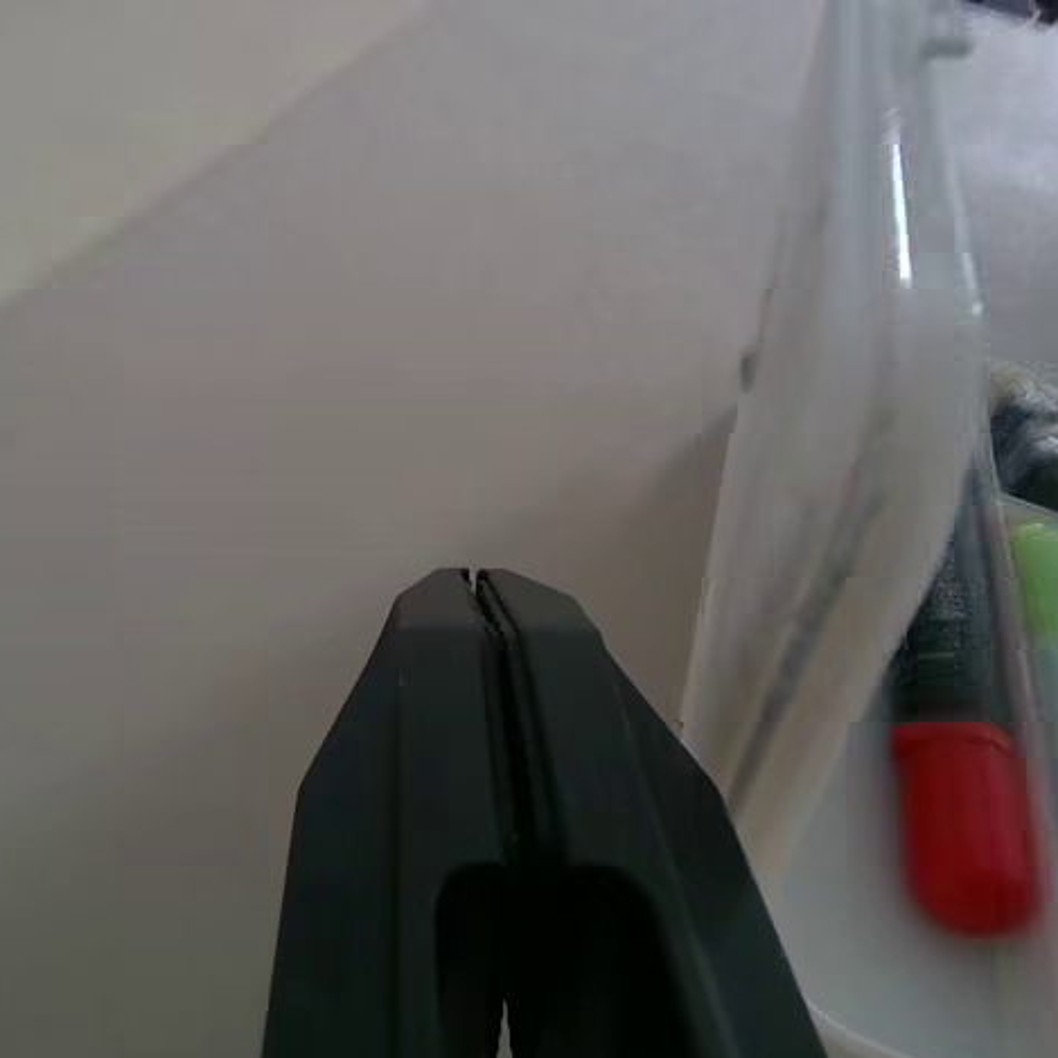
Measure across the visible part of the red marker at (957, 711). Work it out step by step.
Actual span ≈ 1.6 cm
Edges: (897, 718), (1002, 706)
Apparent span = √((1002 − 897)² + (718 − 706)²) = 106 px
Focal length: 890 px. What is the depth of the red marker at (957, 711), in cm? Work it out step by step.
Distance from the camera = focal length × actual span / apparent span = 890 × 1.6 / 106 = 13.4 cm
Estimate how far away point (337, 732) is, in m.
0.068
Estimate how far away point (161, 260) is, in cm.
20.8
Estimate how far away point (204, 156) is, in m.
0.246
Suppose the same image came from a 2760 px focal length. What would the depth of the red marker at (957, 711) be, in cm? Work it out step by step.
Distance from the camera = focal length × actual span / apparent span = 2760 × 1.6 / 106 = 41.7 cm
